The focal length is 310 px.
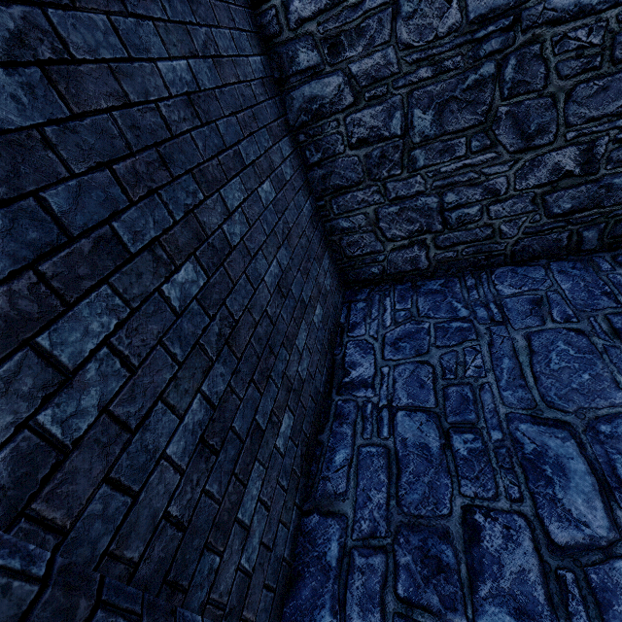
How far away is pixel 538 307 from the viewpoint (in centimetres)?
354

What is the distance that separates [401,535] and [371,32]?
14.7 ft

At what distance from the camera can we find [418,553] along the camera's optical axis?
220 centimetres

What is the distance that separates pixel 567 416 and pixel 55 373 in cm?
342

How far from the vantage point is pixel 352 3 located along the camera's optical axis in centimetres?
297

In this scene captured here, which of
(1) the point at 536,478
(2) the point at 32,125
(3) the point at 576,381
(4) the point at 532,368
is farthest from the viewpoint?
(4) the point at 532,368

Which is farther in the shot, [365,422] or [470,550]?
[365,422]

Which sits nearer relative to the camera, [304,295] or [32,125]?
[32,125]

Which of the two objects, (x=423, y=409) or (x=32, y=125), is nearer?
(x=32, y=125)

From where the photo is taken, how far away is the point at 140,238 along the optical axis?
1514 millimetres

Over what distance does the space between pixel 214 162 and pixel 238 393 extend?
5.23ft

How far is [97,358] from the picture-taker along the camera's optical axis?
1246 mm

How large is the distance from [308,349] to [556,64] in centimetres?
364

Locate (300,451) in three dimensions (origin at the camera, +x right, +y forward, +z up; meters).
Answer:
(-0.09, 2.80, -1.26)

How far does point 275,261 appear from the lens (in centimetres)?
285

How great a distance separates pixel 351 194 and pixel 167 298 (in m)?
3.17

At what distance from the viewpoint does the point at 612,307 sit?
3.22 m

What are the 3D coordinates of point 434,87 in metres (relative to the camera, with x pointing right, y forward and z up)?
(1.29, 3.25, 2.33)

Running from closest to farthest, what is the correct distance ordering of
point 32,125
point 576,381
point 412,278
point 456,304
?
point 32,125
point 576,381
point 456,304
point 412,278

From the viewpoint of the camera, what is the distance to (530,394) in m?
2.81

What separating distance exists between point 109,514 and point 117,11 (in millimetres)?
2340

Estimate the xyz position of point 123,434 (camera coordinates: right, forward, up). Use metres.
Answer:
(-0.78, 1.30, -0.52)

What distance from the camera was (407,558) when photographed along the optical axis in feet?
7.22
